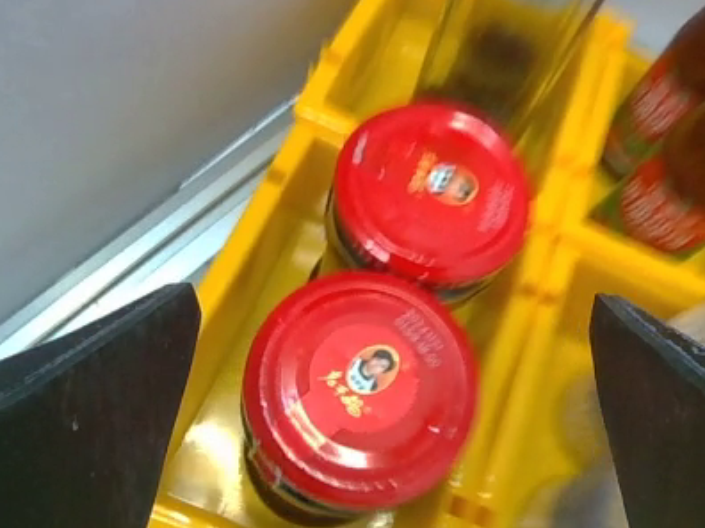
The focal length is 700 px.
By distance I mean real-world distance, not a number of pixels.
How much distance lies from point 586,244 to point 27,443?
239 millimetres

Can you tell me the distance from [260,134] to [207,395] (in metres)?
0.155

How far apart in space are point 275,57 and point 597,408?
23.5 cm

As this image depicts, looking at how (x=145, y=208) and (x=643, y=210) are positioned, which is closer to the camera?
(x=643, y=210)

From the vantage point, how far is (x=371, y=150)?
0.222 meters

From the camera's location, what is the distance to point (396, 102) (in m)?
0.396

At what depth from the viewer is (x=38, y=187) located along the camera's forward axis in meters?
0.293

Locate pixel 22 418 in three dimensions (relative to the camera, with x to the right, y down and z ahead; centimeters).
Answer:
(-4.0, 1.9, 9.1)

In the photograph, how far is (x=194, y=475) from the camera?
0.306 metres

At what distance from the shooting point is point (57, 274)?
13.97 inches

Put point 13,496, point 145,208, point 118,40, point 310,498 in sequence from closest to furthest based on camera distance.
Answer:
point 13,496 → point 310,498 → point 118,40 → point 145,208

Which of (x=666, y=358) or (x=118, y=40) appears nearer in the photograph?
(x=666, y=358)

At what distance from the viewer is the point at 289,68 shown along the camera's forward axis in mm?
384

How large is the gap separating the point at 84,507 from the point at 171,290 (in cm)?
4.7

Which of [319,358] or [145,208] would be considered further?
[145,208]

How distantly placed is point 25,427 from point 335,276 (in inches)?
4.82

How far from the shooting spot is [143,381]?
127mm

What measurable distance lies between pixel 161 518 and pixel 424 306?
13.1cm

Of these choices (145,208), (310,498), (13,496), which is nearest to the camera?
(13,496)

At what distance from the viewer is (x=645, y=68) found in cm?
36.9

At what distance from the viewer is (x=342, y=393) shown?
0.635 ft

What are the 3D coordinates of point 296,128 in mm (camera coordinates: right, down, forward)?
(-23, -56, 289)

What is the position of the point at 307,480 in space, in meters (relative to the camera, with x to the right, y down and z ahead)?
(-0.011, 0.056, 0.185)
